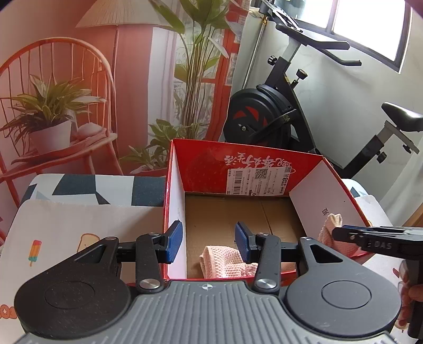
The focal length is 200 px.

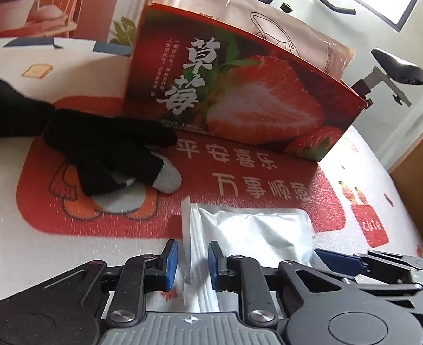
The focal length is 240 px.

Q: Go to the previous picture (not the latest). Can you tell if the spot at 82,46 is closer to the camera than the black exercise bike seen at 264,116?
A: yes
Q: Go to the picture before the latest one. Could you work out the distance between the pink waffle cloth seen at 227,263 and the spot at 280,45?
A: That's roughly 1.302m.
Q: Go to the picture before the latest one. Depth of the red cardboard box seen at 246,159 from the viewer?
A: I'd estimate 0.348m.
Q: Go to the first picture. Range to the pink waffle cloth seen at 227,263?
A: That's 0.248m.
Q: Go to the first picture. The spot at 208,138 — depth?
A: Depth: 0.918m.
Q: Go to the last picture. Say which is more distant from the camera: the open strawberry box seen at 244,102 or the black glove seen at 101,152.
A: Farther: the open strawberry box
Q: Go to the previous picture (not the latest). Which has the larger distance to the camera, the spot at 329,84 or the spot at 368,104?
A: The spot at 329,84 is farther.
